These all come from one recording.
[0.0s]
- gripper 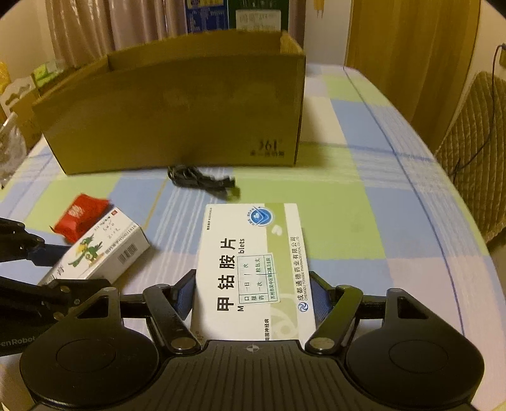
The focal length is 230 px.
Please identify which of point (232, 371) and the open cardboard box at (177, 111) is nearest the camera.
That would be point (232, 371).
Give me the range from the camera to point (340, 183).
Looks like 25.1 cm.
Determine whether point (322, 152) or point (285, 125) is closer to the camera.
Going with point (285, 125).
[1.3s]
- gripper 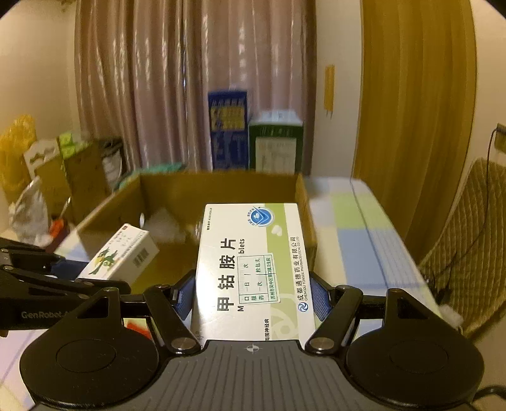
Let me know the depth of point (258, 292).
About 12.2 cm.
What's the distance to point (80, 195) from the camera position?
It's about 106.1 cm away.
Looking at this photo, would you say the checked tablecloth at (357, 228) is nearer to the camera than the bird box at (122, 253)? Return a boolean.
false
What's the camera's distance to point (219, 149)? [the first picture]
Looks like 25.1 cm.
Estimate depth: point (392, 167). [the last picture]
Close to 69.2 cm.
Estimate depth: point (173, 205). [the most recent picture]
Close to 48.9 cm.
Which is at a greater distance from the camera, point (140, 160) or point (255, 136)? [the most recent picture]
I think point (140, 160).
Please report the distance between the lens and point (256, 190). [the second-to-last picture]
Depth: 24.6 cm.
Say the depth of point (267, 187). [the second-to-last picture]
Around 24.9 cm.
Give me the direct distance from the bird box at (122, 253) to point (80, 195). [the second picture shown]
Roughly 122.4 cm.
